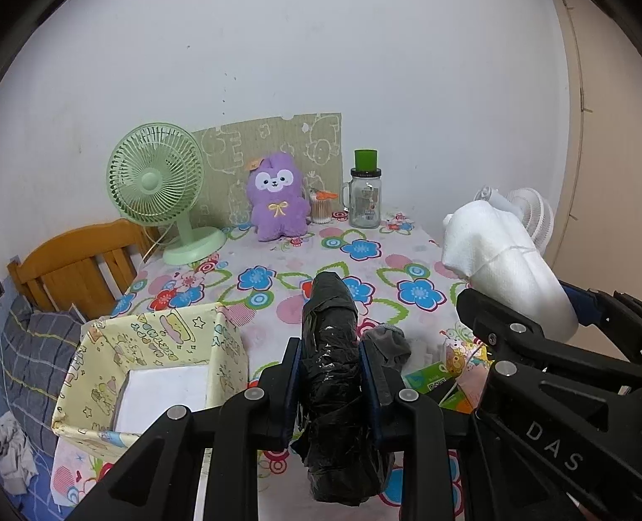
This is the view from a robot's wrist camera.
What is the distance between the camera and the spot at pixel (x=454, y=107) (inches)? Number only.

24.1

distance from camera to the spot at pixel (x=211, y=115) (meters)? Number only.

0.543

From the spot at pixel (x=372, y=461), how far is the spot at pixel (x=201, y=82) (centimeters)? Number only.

74.9

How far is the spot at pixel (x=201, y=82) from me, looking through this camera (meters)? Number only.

0.488

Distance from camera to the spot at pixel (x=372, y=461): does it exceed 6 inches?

no

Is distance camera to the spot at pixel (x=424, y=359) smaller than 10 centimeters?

no

